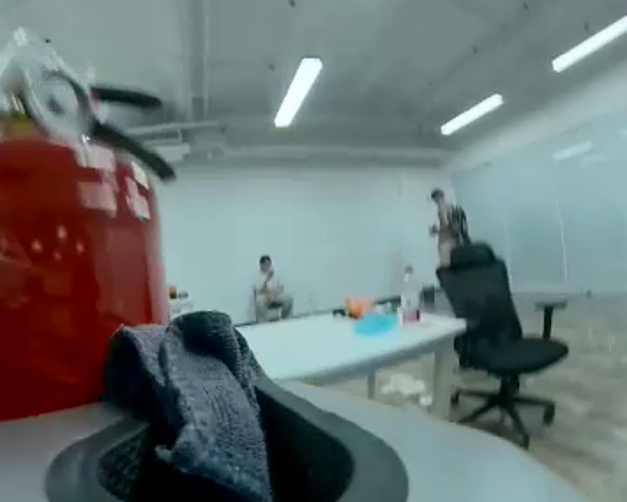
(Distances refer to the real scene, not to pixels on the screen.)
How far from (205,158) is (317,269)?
8.993 ft

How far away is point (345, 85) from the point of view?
4127 millimetres

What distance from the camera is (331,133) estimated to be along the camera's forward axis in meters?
4.553

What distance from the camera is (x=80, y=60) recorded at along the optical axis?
1.804 meters

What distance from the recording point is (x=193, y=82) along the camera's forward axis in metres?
2.867

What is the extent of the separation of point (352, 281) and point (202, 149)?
11.330ft

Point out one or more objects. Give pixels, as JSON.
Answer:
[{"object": "dark blue-grey cloth", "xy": [196, 409]}]

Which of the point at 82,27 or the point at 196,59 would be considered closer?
the point at 82,27

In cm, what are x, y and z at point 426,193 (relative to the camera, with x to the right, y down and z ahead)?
(242.8, -118.7, 572.7)

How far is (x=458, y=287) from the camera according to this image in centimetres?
183.4

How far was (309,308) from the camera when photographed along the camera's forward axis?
15.380 ft

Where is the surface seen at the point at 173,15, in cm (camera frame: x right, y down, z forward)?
(-116.9, -232.3, 182.0)

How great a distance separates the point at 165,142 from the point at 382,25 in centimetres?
337.5

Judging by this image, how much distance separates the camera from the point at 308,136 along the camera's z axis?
440.2 cm

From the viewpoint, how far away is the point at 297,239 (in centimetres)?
466.1

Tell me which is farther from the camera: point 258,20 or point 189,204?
point 189,204

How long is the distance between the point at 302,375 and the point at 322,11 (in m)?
3.590

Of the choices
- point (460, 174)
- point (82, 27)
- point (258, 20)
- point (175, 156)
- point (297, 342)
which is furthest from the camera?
point (460, 174)
